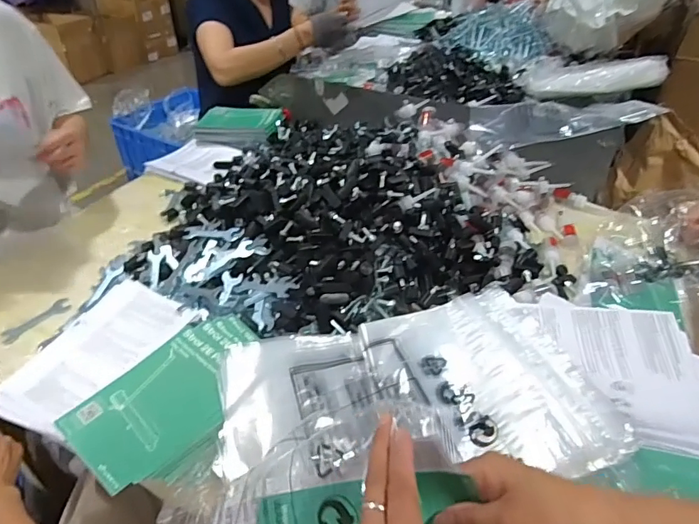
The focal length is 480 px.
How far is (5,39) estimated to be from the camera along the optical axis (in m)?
0.899

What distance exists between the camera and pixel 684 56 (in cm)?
137.0

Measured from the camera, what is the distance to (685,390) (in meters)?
0.560

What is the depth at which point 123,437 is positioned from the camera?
49.9 centimetres

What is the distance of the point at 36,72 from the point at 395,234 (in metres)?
0.790

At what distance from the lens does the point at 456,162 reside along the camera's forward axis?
86.0 centimetres

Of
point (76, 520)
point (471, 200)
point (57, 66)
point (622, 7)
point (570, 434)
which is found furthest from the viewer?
point (622, 7)

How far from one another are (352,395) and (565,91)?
2.857 feet

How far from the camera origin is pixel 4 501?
19.75 inches

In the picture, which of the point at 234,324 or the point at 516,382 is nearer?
the point at 516,382

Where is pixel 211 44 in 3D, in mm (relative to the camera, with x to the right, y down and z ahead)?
(-336, -531, 1180)

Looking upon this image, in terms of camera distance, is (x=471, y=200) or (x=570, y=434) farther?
(x=471, y=200)

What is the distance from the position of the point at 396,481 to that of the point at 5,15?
1.101 m

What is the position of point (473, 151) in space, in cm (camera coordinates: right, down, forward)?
(23.0, -20.5, 90.2)

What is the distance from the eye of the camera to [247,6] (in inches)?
51.83

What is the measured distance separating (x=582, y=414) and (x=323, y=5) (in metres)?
1.848

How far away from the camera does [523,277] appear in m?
0.720

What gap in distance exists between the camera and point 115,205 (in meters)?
0.936

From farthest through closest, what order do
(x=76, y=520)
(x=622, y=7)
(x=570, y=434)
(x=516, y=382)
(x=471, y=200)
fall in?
(x=622, y=7) → (x=471, y=200) → (x=76, y=520) → (x=516, y=382) → (x=570, y=434)

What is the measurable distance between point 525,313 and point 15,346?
67.7 cm

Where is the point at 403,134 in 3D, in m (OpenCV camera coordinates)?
(0.102, -0.242, 0.916)

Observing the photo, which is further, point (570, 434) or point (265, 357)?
point (265, 357)

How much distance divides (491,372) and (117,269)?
58.4cm
